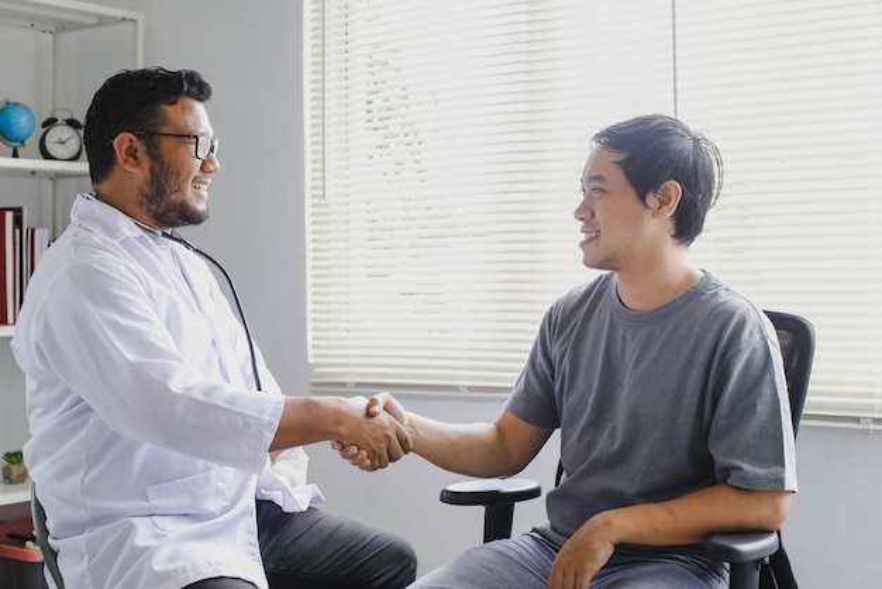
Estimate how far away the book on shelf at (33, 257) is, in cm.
303.9
